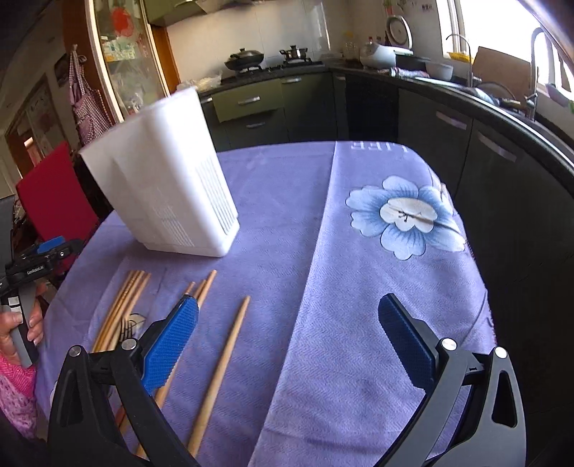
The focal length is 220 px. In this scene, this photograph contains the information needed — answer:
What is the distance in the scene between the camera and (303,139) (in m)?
1.642

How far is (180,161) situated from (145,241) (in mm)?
144

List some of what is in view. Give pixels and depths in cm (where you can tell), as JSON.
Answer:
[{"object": "sink", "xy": [502, 104]}, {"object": "white plastic utensil holder", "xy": [169, 180], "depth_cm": 14.7}]

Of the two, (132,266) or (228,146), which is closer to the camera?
(132,266)

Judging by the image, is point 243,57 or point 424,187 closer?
point 424,187

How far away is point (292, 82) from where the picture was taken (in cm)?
129.4

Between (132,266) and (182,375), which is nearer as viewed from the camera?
(182,375)

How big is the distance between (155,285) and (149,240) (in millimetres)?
55

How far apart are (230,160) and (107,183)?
24.9 cm

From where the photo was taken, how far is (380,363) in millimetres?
123

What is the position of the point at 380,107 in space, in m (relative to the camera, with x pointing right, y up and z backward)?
(0.443, 0.603, -0.831)

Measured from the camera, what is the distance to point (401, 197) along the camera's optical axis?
23.5 cm

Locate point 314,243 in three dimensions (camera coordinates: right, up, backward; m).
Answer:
(0.028, -0.006, -0.210)

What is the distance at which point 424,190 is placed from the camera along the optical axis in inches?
9.19

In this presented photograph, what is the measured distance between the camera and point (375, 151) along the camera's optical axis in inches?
12.78

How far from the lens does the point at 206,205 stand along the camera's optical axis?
0.175m

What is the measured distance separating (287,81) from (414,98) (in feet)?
3.424

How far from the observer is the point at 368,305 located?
0.155m
